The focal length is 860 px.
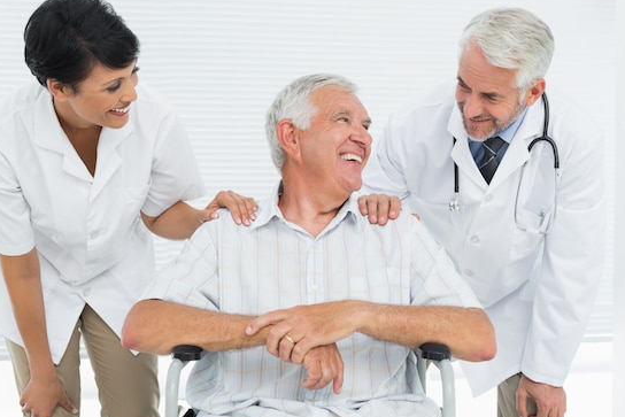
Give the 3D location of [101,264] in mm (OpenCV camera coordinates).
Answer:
(-560, 150, 2276)

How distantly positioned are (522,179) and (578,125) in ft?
0.62

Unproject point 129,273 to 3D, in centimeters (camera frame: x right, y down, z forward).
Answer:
(-50, 18, 234)

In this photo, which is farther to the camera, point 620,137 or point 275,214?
point 620,137

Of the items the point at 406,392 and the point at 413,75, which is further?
the point at 413,75

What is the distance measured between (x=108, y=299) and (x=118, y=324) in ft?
0.24

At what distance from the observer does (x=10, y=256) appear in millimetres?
2097

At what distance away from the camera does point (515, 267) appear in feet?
7.46

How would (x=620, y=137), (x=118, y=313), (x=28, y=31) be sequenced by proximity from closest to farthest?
1. (x=28, y=31)
2. (x=118, y=313)
3. (x=620, y=137)

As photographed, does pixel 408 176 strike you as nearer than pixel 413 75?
Yes

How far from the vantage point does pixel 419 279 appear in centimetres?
204

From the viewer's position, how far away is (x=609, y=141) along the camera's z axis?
4.11 metres

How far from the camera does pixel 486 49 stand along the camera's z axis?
6.51ft

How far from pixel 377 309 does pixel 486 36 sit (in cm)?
68

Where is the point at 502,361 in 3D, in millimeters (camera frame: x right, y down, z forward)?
(512, 411, 2327)

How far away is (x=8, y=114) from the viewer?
2.11 m

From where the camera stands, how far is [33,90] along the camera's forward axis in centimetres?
215

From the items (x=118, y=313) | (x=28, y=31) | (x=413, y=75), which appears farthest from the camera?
(x=413, y=75)

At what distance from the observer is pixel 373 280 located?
2.03 meters

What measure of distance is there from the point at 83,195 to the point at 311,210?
577mm

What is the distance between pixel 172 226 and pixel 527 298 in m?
0.98

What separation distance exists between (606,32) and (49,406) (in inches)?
117

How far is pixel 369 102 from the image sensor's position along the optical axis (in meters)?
3.81
